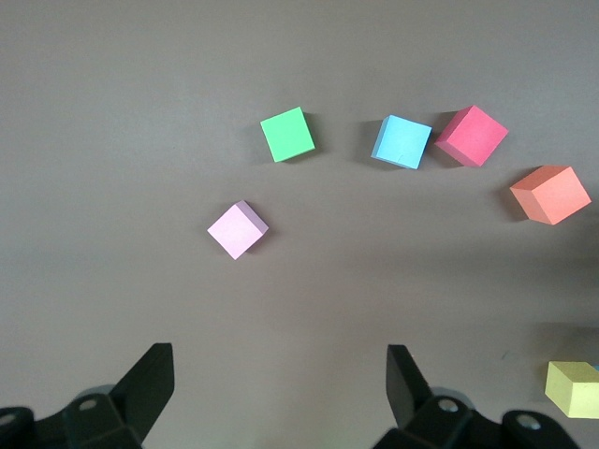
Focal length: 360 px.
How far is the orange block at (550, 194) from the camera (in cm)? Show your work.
Actual span ≈ 8.3 cm
Endpoints: (535, 170), (565, 217)
Apparent span = √((565 - 535)² + (217 - 170)²) = 56 px
Depth = focal length × actual span / apparent span = 360 × 8.3 / 56 = 53.4 cm
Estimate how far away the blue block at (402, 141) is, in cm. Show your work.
Actual span ≈ 6.5 cm
Endpoints: (379, 134), (423, 149)
Apparent span = √((423 - 379)² + (149 - 134)²) = 46 px
Depth = focal length × actual span / apparent span = 360 × 6.5 / 46 = 50.9 cm
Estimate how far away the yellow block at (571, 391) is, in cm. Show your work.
Actual span ≈ 8.6 cm
Endpoints: (571, 417), (573, 362)
Apparent span = √((573 - 571)² + (417 - 362)²) = 55 px
Depth = focal length × actual span / apparent span = 360 × 8.6 / 55 = 56.3 cm
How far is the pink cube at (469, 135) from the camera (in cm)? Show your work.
Actual span ≈ 7.0 cm
Endpoints: (451, 121), (491, 152)
Apparent span = √((491 - 451)² + (152 - 121)²) = 51 px
Depth = focal length × actual span / apparent span = 360 × 7.0 / 51 = 49.4 cm
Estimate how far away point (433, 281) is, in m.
0.60
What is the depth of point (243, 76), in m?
0.56
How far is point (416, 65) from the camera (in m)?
0.54
